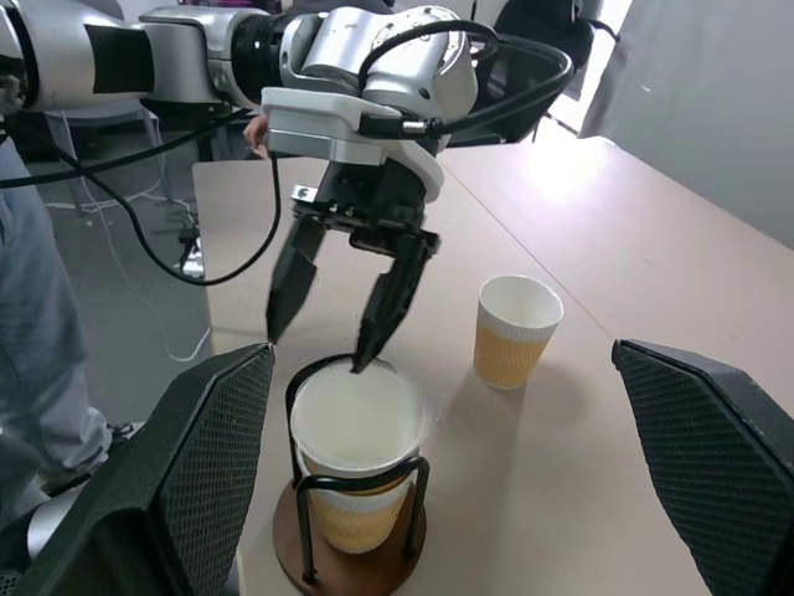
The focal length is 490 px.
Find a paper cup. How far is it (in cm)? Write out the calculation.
Position in the image: (522, 297)
Endpoints: (515, 387), (523, 277)
Apparent span = √((523 - 515)² + (387 - 277)²) = 110 px
Actual span ≈ 9.9 cm
Distance = focal length · actual span / apparent span = 490 · 9.9 / 110 = 44.1 cm
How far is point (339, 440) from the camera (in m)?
0.256
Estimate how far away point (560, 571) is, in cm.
32.1
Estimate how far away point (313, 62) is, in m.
0.276
